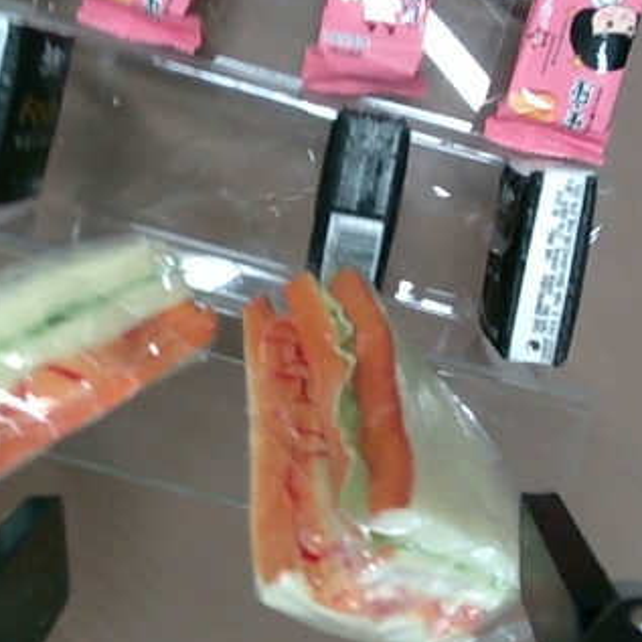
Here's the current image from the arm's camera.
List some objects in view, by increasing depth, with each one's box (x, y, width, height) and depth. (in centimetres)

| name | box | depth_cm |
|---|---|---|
| black small box | [308, 109, 103, 179] | 28.3 |
| black small box | [480, 164, 117, 203] | 28.5 |

